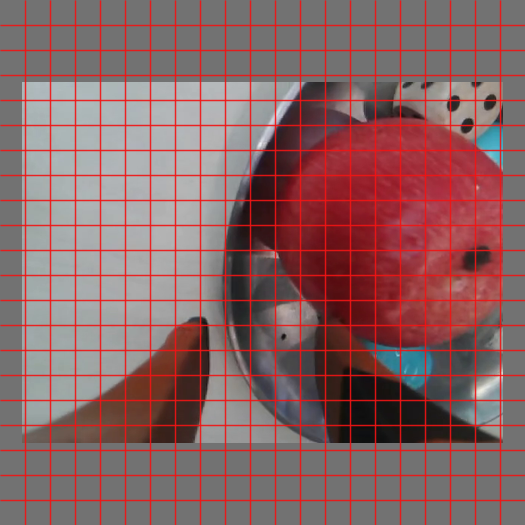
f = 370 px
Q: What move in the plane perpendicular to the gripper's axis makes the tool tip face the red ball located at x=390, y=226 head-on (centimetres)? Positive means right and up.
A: (3.5, 4.0)
